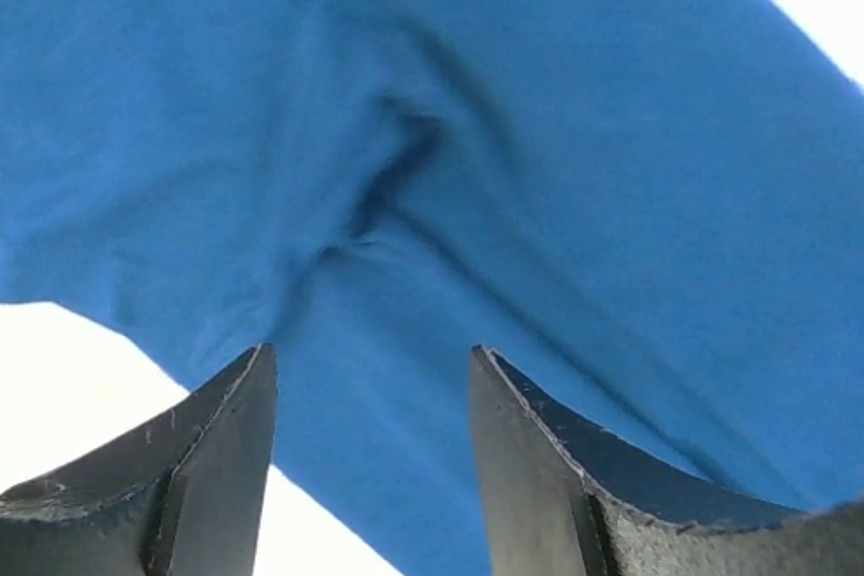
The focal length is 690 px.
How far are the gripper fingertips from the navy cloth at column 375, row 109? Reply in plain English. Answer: approx 2.9 inches
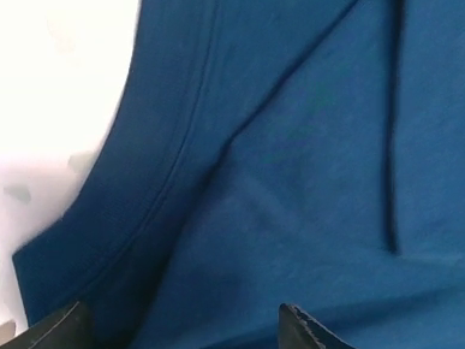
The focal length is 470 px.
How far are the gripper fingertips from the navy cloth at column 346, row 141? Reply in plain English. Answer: approx 3.2 inches
